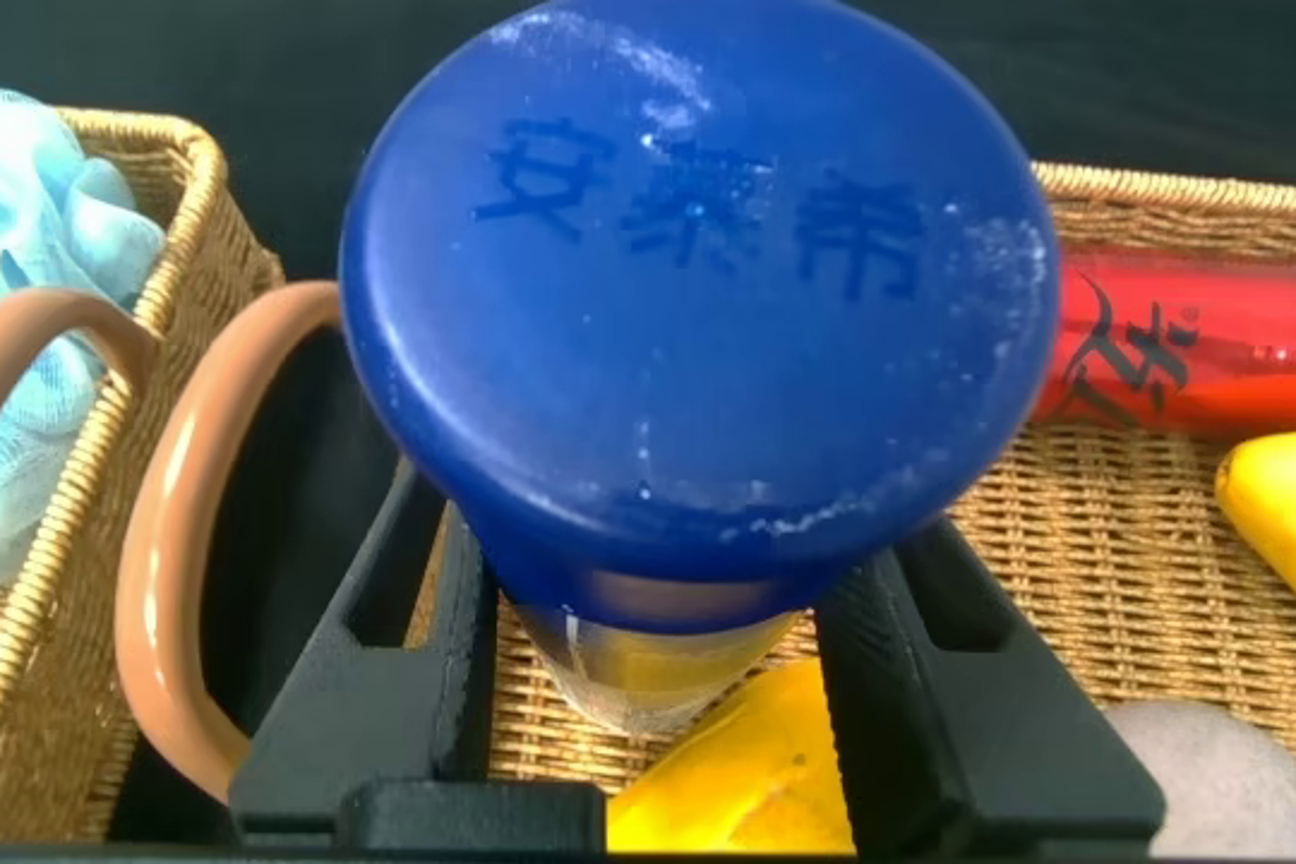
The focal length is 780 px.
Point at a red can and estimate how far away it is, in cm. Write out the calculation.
Position in the image: (1206, 361)
Edges: (1195, 432), (1210, 260)
Apparent span = sqrt((1210 - 1195)**2 + (432 - 260)**2) = 173 px
True span ~ 5.3 cm
Distance = focal length * true span / apparent span = 780 * 5.3 / 173 = 23.9 cm
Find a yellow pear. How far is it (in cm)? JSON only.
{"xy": [1294, 505], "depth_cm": 21.1}
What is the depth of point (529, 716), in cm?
22.7
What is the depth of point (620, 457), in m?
0.05
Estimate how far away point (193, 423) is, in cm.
13.8
